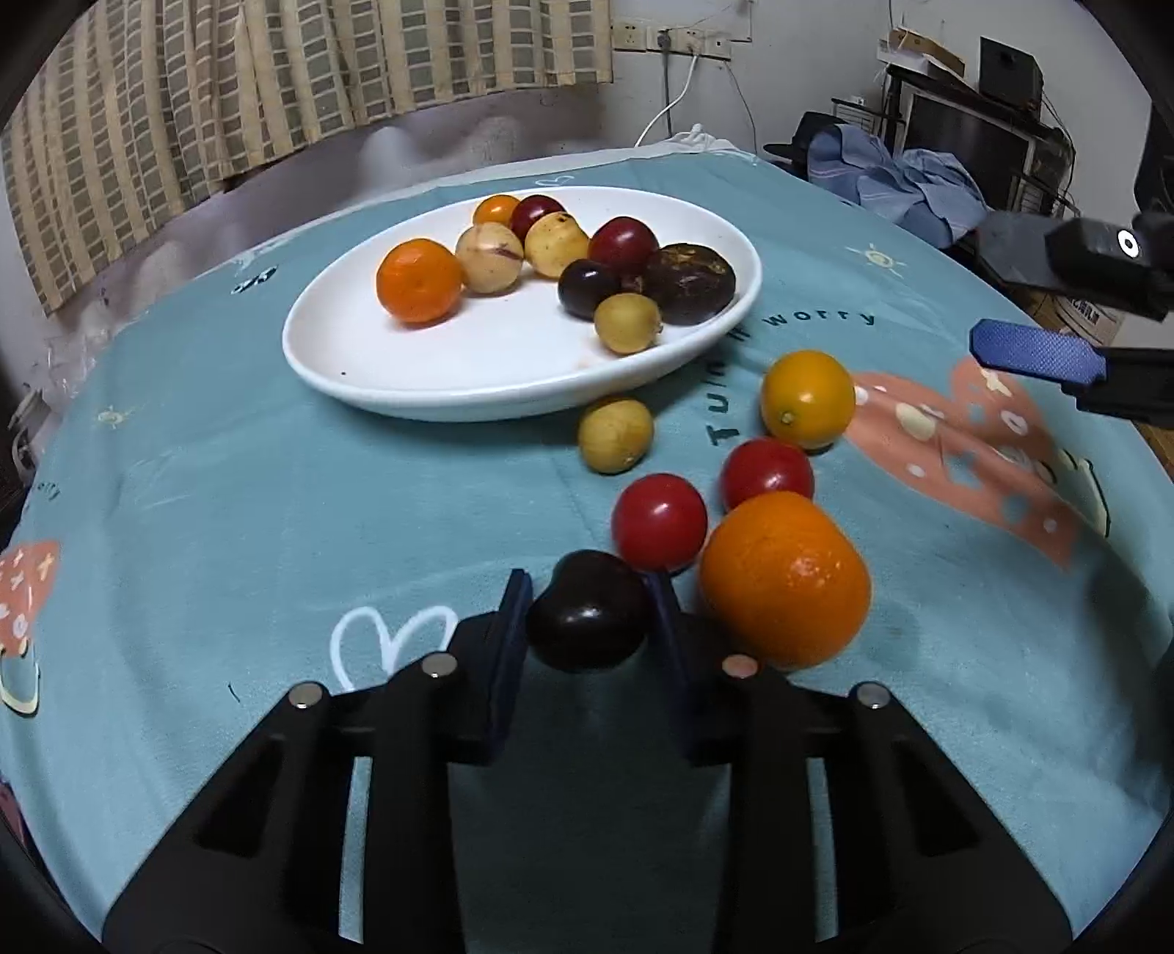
* **the plate camera distance:** 7.8 in
* **the small yellow fruit located at [617, 428] camera distance:** 5.8 in
* **the small orange fruit located at [789, 584] camera distance:** 3.4 in
* **the small yellow fruit located at [617, 428] span across:** 1.0 in
